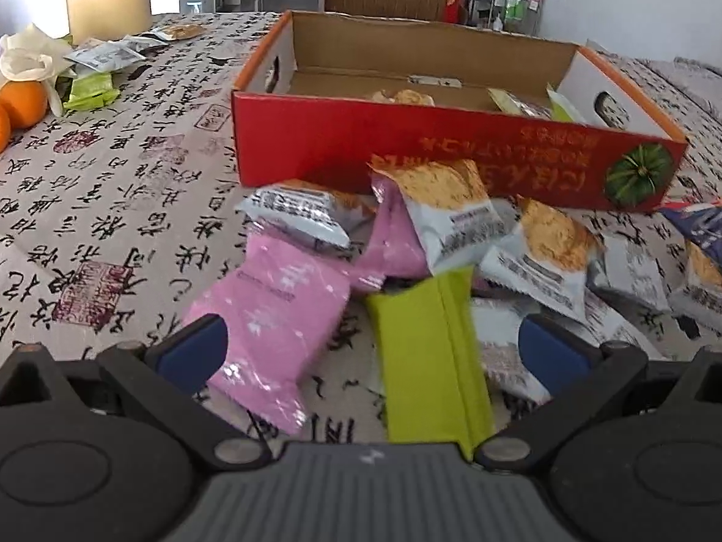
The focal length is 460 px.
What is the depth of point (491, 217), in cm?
24.5
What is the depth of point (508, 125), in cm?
27.5
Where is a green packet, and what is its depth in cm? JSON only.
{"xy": [437, 398], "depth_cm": 16.2}
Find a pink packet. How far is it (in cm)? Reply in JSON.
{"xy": [280, 304], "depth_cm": 19.9}
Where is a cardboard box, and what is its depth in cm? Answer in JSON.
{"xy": [308, 119], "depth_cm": 27.3}
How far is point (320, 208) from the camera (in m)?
0.238
